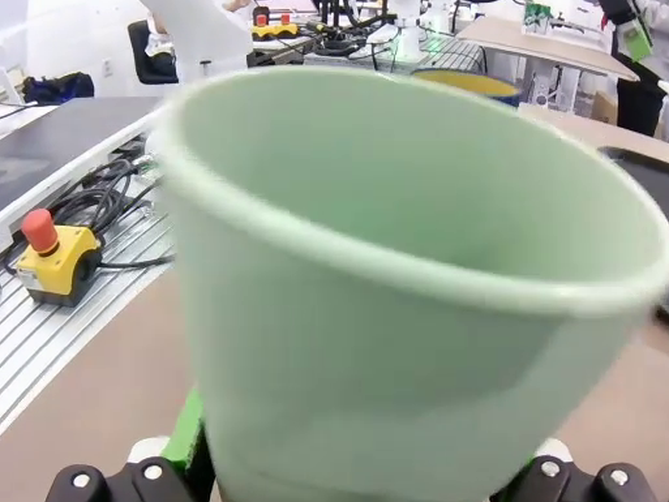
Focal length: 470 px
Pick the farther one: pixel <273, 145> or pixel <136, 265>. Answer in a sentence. Comparing pixel <273, 145> with pixel <136, 265>, the object at greater depth is pixel <136, 265>.
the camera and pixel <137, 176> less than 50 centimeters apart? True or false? false
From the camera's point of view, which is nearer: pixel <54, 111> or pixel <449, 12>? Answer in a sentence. Of pixel <54, 111> and pixel <449, 12>, the one in front from the camera's view is pixel <54, 111>.
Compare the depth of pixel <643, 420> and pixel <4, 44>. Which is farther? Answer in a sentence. In terms of distance to the camera, between pixel <643, 420> and pixel <4, 44> the larger belongs to pixel <4, 44>.
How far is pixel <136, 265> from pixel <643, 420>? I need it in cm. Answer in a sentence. Measured point to point, pixel <136, 265> and pixel <643, 420> are 53.1 centimeters apart.
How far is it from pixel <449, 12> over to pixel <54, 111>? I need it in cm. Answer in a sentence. The direct distance between pixel <449, 12> and pixel <54, 111> works out to 253.3 centimeters.
